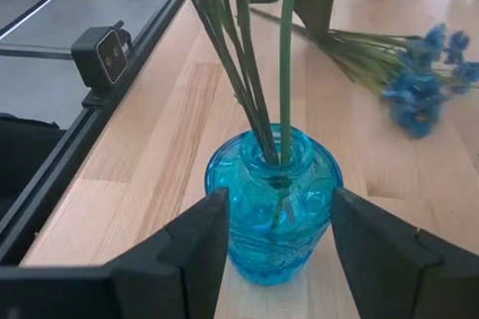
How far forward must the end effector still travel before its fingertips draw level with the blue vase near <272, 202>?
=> 17 millimetres
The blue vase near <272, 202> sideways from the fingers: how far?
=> Left 3 millimetres
